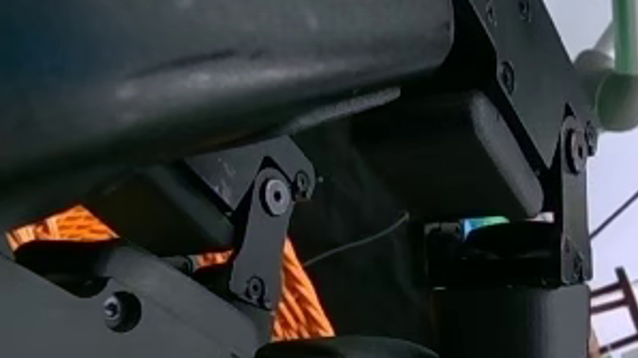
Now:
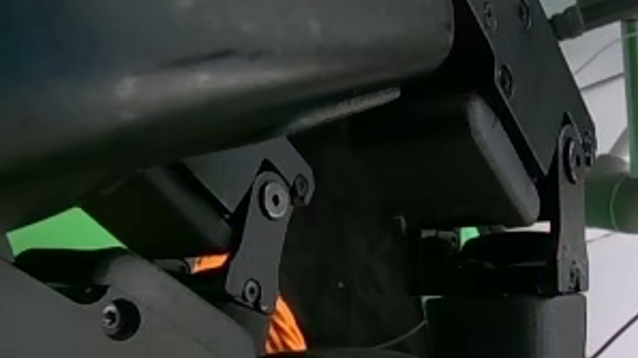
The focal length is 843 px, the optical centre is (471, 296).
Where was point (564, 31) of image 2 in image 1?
out of view
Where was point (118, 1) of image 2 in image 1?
on the gripper
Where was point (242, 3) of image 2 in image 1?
on the gripper
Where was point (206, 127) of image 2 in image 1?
on the gripper
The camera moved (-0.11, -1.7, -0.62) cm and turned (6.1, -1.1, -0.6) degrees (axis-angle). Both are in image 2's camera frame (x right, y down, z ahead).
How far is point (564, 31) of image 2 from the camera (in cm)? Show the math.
In image 1: out of view, so can't triangulate
Estimated depth ≈ 83.1 cm
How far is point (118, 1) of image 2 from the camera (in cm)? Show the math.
In image 1: it moves with the camera, so can't triangulate
Estimated depth ≈ 6.9 cm
